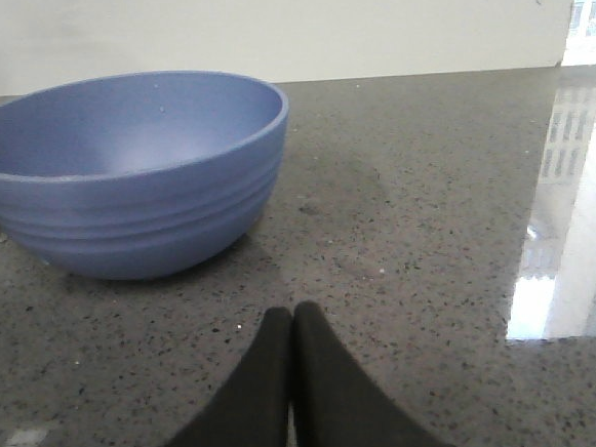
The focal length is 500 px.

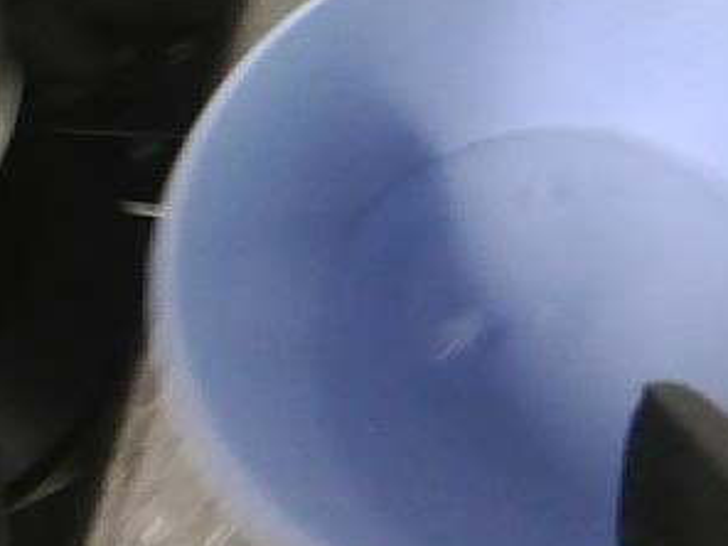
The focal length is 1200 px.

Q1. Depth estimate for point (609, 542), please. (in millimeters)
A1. About 259 mm

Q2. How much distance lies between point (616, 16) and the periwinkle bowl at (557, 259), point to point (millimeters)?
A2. About 61 mm

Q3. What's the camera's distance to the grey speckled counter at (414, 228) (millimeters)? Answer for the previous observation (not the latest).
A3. About 275 mm

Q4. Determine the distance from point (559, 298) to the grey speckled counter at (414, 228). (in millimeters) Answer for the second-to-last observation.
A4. About 79 mm

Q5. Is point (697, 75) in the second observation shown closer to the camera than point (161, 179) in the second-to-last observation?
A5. No

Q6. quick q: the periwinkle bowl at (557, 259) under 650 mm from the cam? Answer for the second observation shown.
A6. Yes

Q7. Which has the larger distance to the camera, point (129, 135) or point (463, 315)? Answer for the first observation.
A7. Point (129, 135)

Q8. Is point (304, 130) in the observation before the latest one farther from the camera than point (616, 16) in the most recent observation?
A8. Yes

